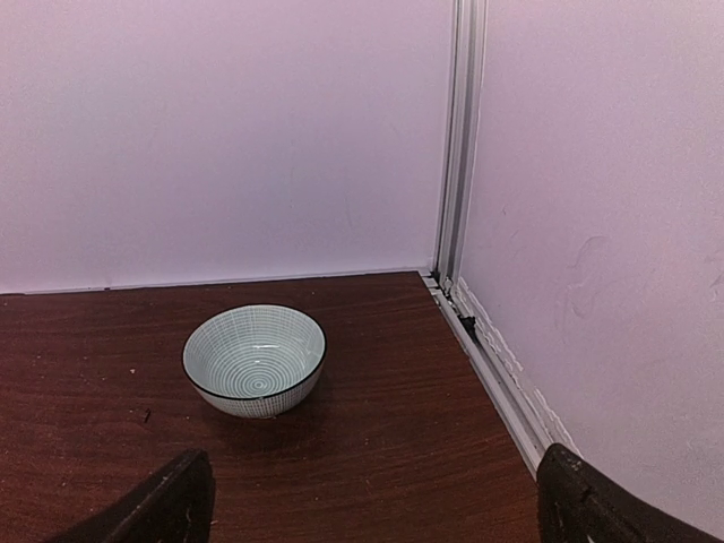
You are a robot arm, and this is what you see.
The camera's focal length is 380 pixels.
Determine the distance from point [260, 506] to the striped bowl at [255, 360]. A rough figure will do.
13 cm

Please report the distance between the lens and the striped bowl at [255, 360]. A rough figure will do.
31 cm

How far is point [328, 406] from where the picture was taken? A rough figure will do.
30 cm

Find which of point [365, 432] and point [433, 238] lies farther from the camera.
point [433, 238]

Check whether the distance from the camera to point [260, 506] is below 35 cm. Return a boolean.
true

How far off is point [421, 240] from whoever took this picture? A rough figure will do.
53 cm

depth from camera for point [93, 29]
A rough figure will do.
32 cm

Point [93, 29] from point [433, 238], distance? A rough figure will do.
54 cm

